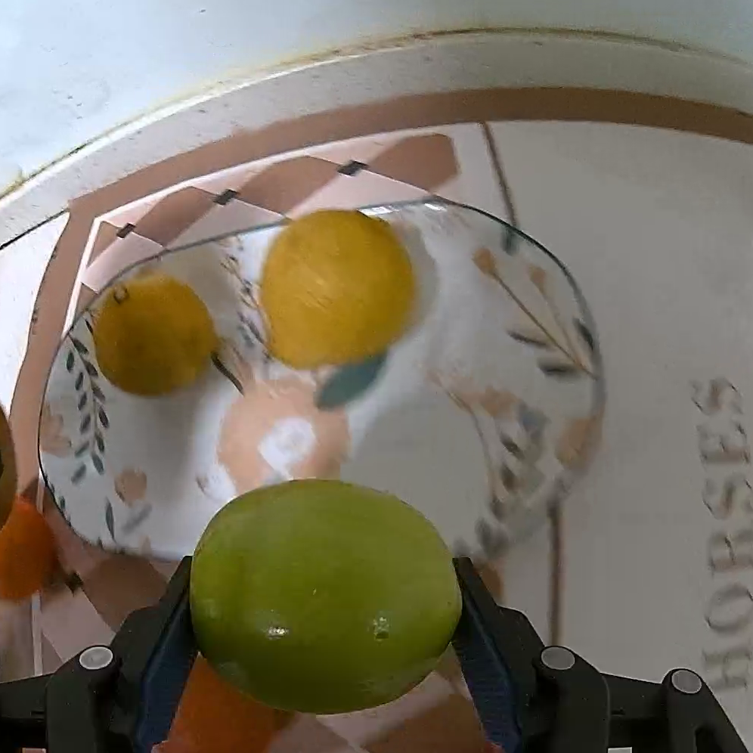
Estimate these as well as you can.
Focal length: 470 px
Pushing the floral oval plate at [477, 418] to the green fruit at [326, 602] moves it, in depth from the camera, closer
Sliding the yellow-green fruit at [338, 281] over to the green fruit at [326, 602] would move it in the image in this vertical direction: down.
direction to move the green fruit at [326, 602] to reach the floral oval plate at [477, 418], left or right: right
The horizontal direction the floral oval plate at [477, 418] must move in the image to reach the yellow-green fruit at [338, 281] is left.
the yellow-green fruit at [338, 281] is the destination; in depth from the camera, the green fruit at [326, 602] goes farther
The floral oval plate at [477, 418] is the target; the vertical direction the green fruit at [326, 602] needs to travel in the image is up.
